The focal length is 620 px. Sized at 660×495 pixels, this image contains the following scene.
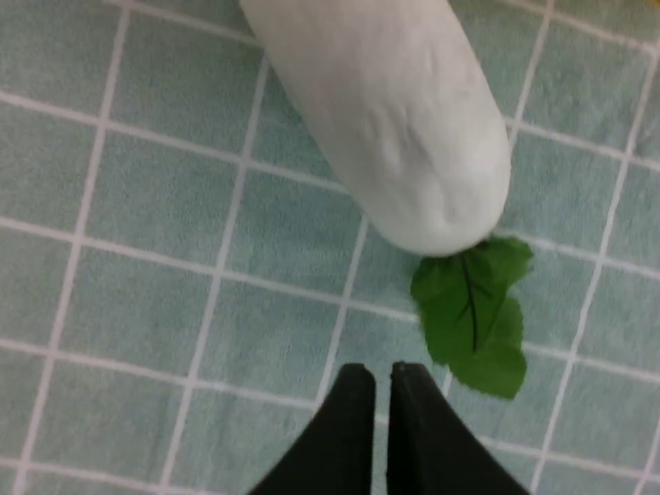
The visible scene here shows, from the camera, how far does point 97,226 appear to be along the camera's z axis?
221mm

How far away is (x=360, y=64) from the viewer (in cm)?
17.8

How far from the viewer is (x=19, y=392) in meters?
0.224

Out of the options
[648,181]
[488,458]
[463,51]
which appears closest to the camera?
[488,458]

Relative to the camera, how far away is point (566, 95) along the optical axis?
0.769ft

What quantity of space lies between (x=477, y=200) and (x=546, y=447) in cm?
11.8

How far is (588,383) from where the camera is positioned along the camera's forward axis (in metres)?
0.246

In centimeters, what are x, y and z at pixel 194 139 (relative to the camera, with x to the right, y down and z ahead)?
(-4.7, -3.8, 22.1)

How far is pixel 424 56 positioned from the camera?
17.7 centimetres

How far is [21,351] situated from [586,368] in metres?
0.211

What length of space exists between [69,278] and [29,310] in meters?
0.017

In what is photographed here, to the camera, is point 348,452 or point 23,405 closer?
point 348,452

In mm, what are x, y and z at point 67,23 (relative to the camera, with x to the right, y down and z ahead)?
(-87, -74, 214)

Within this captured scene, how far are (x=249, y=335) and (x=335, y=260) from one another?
0.042m

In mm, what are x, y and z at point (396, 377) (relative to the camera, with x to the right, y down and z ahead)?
(12, 23, 108)

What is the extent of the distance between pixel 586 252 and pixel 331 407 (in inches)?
7.04

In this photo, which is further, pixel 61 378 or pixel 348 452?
pixel 61 378

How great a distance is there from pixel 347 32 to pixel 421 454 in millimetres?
131

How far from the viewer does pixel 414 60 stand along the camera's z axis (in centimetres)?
17.6

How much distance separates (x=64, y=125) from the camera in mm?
217

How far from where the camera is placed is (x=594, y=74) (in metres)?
0.234

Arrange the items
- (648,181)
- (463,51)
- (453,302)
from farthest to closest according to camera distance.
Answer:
(648,181)
(453,302)
(463,51)
